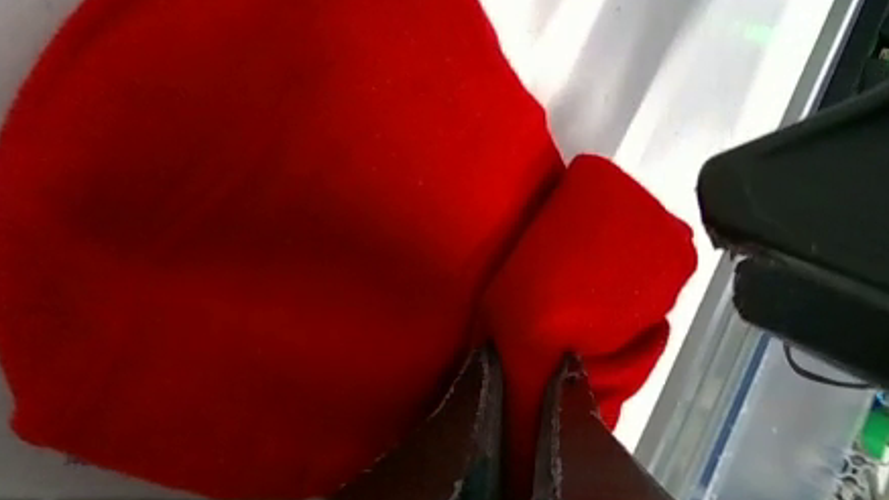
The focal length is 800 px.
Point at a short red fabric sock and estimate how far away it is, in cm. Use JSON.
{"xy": [275, 159], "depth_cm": 9.6}
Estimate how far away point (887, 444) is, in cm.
78.4
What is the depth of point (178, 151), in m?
0.086
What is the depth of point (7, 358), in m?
0.082
